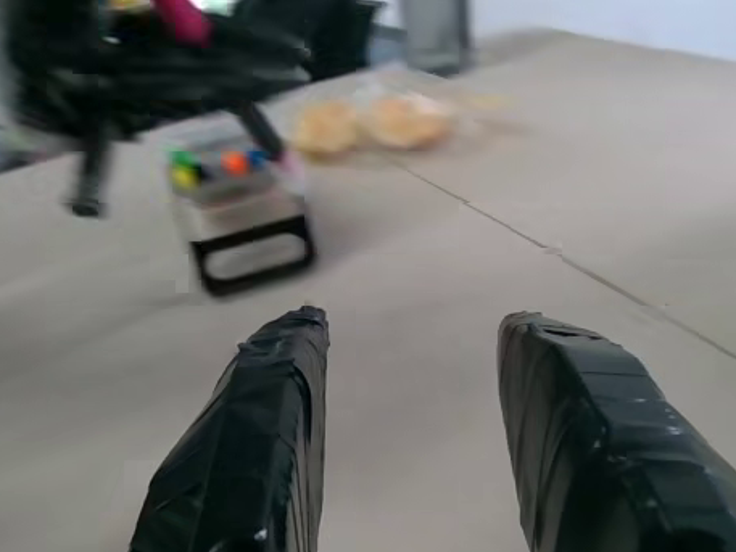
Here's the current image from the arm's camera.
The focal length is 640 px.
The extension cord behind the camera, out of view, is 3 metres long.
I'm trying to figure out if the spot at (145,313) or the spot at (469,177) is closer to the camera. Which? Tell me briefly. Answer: The spot at (145,313) is in front.
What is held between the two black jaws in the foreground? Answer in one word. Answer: Nothing
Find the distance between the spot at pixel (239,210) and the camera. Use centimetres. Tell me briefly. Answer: About 37.9 cm.
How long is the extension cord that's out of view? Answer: 3 metres
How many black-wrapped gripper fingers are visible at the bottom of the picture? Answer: Two fingers
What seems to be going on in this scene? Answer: An open, empty gripper is over a tabletop with a few items on it, but the exact task isn't clear.
